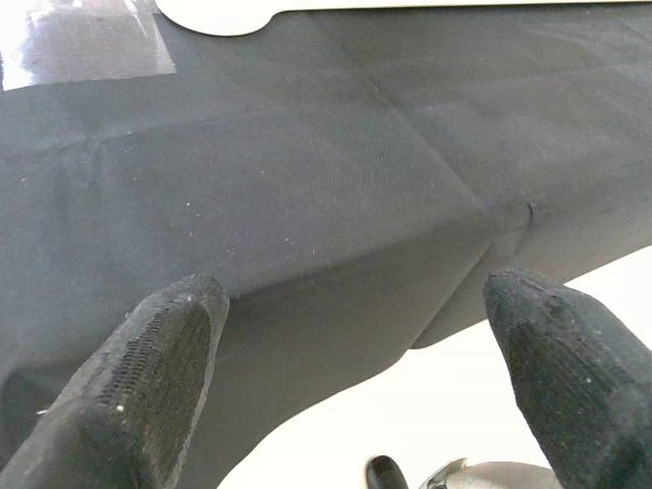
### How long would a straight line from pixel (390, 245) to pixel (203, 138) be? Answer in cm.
11.7 centimetres

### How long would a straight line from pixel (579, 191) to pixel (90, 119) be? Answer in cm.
30.2 centimetres

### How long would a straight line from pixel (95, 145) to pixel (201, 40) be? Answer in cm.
11.6 centimetres

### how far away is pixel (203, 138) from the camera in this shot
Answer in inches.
8.9 inches

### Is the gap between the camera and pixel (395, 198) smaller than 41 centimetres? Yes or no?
Yes

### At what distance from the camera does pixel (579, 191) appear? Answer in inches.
10.9 inches

